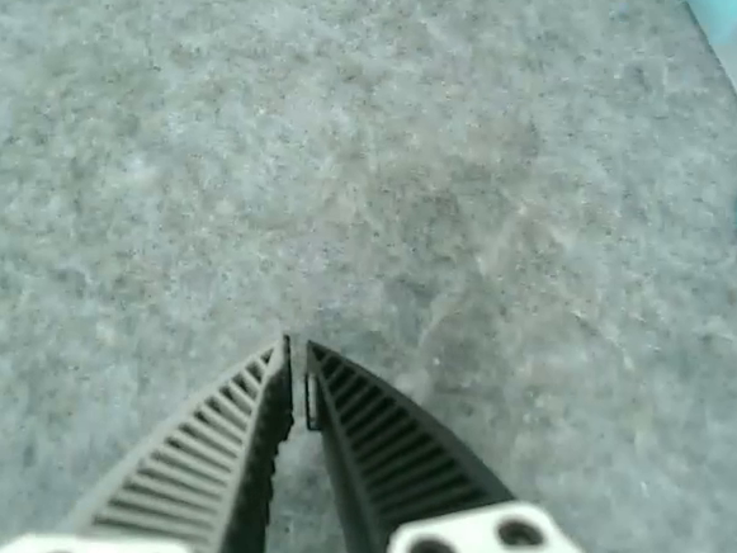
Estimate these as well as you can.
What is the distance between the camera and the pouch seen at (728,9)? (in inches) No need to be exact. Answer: approx. 10 inches
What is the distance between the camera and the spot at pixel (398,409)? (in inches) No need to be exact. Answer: approx. 4 inches
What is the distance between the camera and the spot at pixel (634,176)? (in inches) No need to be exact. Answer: approx. 8 inches
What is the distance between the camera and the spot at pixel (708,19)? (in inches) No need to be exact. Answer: approx. 10 inches
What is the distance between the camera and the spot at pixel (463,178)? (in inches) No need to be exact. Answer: approx. 7 inches
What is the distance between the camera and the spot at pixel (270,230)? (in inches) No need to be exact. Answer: approx. 7 inches
